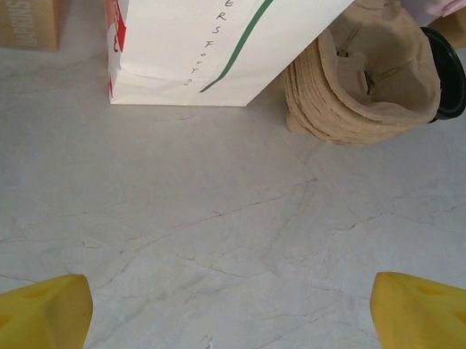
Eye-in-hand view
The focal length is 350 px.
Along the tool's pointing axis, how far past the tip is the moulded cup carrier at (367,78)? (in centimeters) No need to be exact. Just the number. 23
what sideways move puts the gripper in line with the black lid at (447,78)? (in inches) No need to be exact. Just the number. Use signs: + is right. 9
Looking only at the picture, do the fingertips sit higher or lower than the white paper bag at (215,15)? lower
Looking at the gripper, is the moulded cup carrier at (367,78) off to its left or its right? right
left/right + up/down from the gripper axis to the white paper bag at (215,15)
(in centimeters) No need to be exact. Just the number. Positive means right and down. [-1, -6]
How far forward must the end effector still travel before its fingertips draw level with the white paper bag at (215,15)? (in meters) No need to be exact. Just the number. 0.12
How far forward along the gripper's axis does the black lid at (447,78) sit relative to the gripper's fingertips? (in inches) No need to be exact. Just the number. 11
